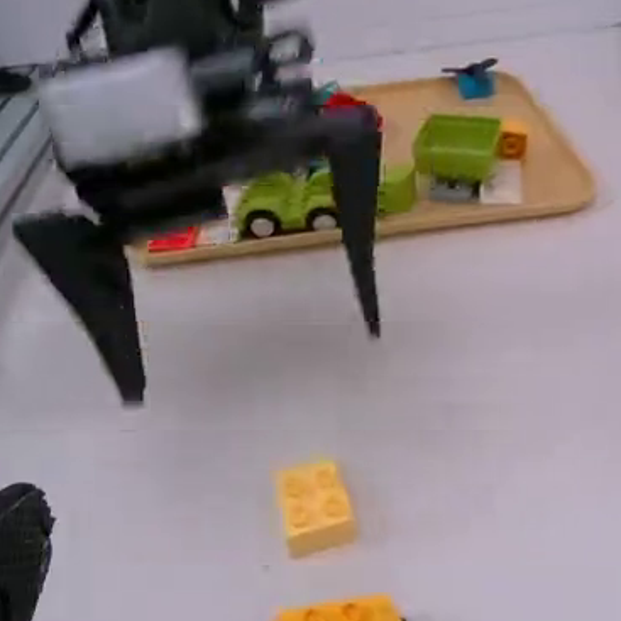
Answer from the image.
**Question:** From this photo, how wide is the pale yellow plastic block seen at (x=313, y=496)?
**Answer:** 3.2 cm.

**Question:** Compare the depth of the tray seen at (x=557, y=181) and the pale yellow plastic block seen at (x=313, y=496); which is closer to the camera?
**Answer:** The pale yellow plastic block.

